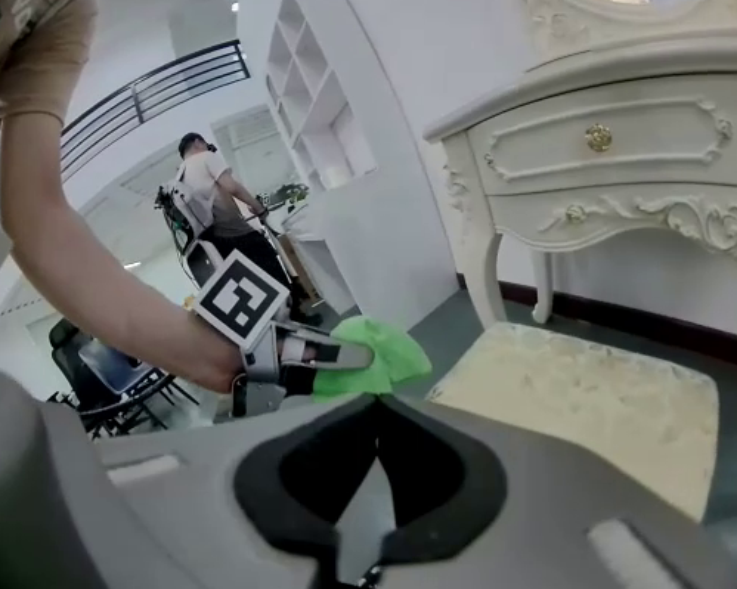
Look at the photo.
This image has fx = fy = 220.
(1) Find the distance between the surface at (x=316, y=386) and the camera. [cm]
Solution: 24.7 cm.
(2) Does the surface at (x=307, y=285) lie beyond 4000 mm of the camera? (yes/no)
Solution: No.
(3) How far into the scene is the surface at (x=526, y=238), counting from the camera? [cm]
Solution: 32.4 cm.
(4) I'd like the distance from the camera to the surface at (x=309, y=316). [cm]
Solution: 192.6 cm.
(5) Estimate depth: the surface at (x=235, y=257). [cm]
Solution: 18.4 cm.
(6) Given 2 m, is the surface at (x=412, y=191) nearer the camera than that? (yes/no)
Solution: Yes.
